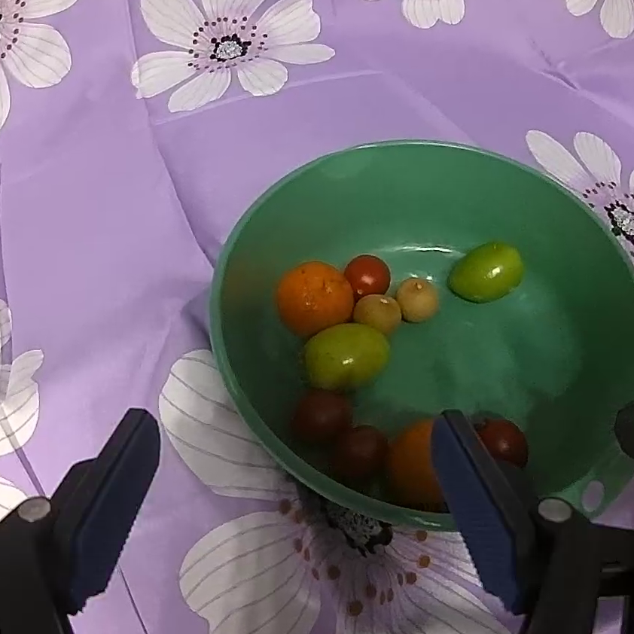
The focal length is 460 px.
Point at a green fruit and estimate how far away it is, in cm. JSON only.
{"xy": [486, 272], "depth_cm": 25.3}
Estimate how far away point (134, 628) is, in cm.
17.3
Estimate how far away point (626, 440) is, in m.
0.105
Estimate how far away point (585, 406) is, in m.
0.195
